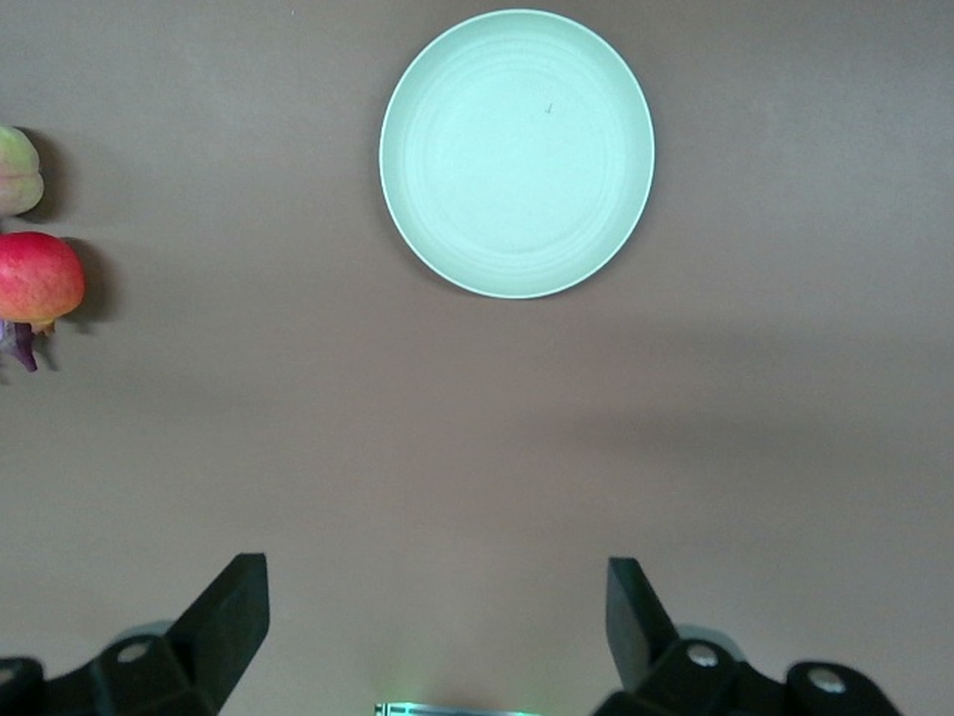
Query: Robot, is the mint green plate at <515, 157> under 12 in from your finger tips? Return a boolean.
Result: false
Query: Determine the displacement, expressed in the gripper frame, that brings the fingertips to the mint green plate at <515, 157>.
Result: 1.7 in right; 7.6 in up; 13.8 in forward
